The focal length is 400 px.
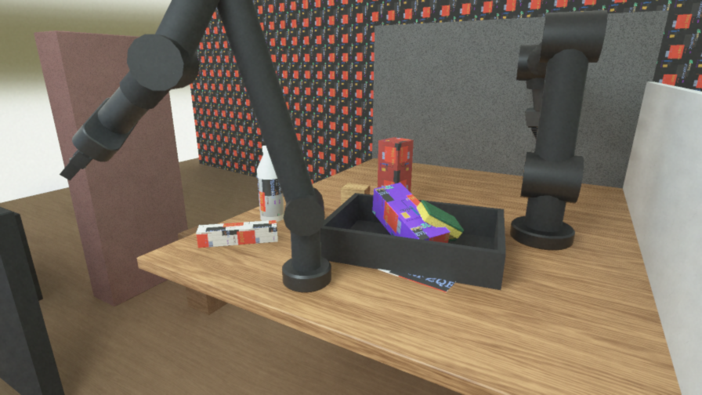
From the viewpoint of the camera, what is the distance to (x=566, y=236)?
2.966ft

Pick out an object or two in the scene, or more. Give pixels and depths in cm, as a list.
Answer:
- box (237, 233): 92.5 cm
- sponge (439, 219): 82.0 cm

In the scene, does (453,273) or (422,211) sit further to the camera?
(422,211)

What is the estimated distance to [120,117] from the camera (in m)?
0.589

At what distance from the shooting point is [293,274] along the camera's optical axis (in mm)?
731

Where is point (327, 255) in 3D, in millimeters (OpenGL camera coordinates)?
(-50, -124, -854)

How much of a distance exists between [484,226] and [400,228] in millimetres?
245

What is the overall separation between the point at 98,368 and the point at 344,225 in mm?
1525

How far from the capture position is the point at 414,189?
1.368 meters

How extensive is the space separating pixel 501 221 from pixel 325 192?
0.620m

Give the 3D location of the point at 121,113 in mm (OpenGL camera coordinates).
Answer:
(-339, 124, -584)

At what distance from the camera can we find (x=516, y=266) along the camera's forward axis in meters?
0.839

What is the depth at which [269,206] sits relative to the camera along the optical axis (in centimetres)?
105.8

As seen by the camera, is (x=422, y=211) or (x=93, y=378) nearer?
(x=422, y=211)

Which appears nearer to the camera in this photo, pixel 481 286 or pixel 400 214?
pixel 481 286

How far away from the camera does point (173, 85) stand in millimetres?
539

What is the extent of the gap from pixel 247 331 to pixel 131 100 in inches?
66.06

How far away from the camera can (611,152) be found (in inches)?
53.98
